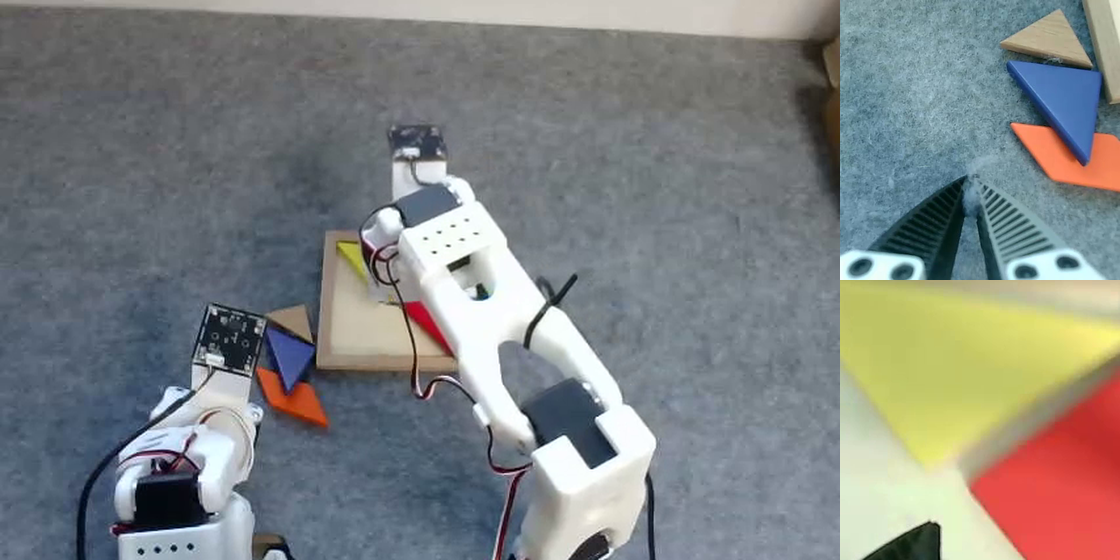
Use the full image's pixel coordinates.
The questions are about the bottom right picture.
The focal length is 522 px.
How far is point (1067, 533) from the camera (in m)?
0.15
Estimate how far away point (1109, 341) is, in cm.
13.5
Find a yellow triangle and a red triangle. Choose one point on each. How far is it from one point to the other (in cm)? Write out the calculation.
Yellow triangle: pixel (939, 359), depth ≈ 13.9 cm
Red triangle: pixel (1091, 498), depth ≈ 14.5 cm
Gap across the image ≈ 5.6 cm
Depth gap = 14.5 - 13.9 = 0.6 cm
Straight-line distance = √(gap across the image² + depth gap²) = √(5.6² + 0.6²) = 5.6 cm
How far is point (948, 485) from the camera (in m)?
0.15
